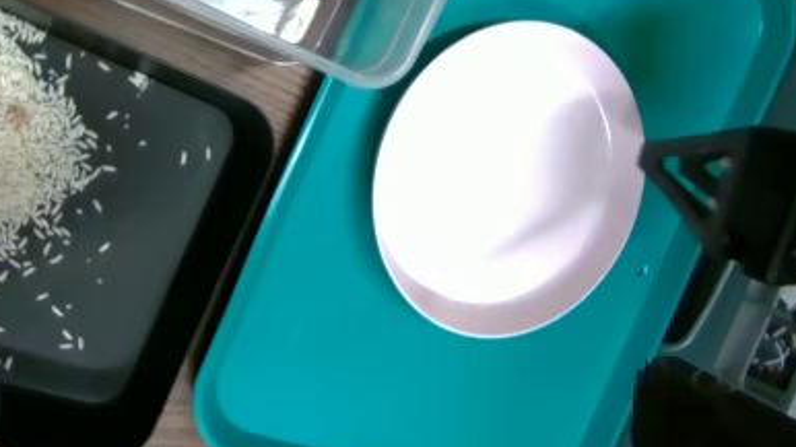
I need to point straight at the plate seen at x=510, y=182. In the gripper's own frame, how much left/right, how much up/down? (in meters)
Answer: Right by 0.115 meters / down by 0.125 meters.
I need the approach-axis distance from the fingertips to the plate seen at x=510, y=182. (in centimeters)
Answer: 28.2 centimeters.
